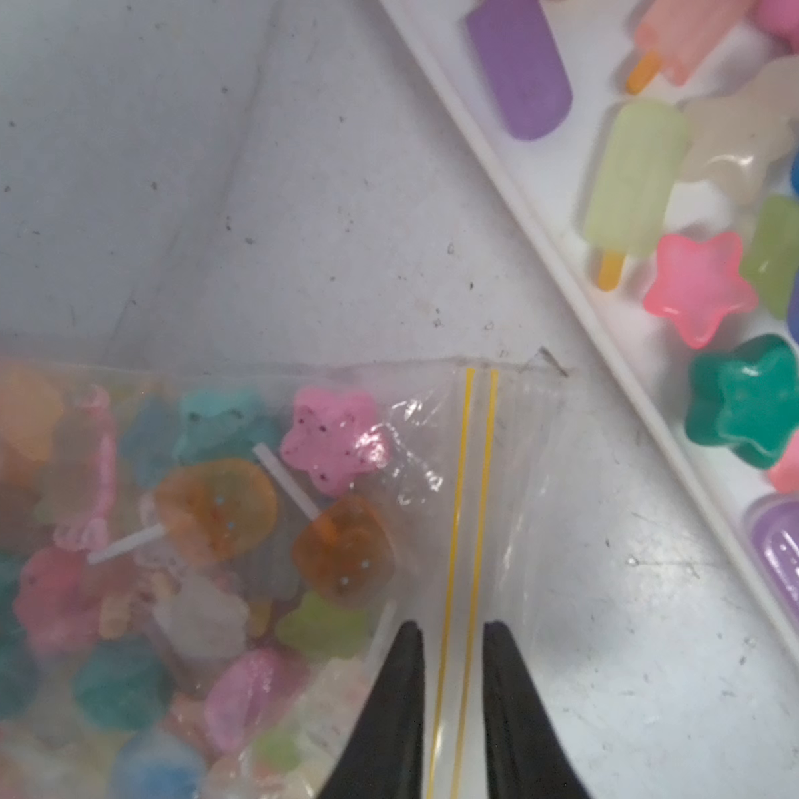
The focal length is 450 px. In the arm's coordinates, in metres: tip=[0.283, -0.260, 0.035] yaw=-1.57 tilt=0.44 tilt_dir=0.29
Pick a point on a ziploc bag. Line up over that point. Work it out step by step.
Ziploc bag: pixel (104, 620)
Where the gripper would land: (470, 608)
Gap right in the picture ≈ -0.084 m
Gap up in the picture ≈ 0.001 m
Picture right, in the arm's axes = (cos(yaw), sin(yaw)) = (cos(-1.57), sin(-1.57)) = (0.001, -1.000)
Picture up, in the arm's axes = (-sin(yaw), cos(yaw)) = (1.000, 0.001)
Move = gap right · picture right + gap up · picture up = -0.084 · (0.001, -1.000) + 0.001 · (1.000, 0.001) = (0.001, 0.084) m
Target = tip + move = (0.283, -0.260) + (0.001, 0.084) = (0.284, -0.176) m
Length of the move = √(0.001² + 0.084²) = 0.084 m
Lined up already (within 0.02 m)? 0.084 ≥ 0.02, so no
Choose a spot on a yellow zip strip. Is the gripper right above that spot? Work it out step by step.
Yellow zip strip: pixel (459, 495)
Where the gripper would land: (470, 608)
Gap right in the picture ≈ -0.003 m
Gap up in the picture ≈ 0.027 m
Picture right, in the arm's axes = (cos(yaw), sin(yaw)) = (cos(-1.57), sin(-1.57)) = (0.001, -1.000)
Picture up, in the arm's axes = (-sin(yaw), cos(yaw)) = (1.000, 0.001)
Move = gap right · picture right + gap up · picture up = -0.003 · (0.001, -1.000) + 0.027 · (1.000, 0.001) = (0.027, 0.003) m
Target = tip + move = (0.283, -0.260) + (0.027, 0.003) = (0.310, -0.257) m
Length of the move = √(0.027² + 0.003²) = 0.027 m
Lined up (within 0.02 m)? 0.027 ≥ 0.02, so no
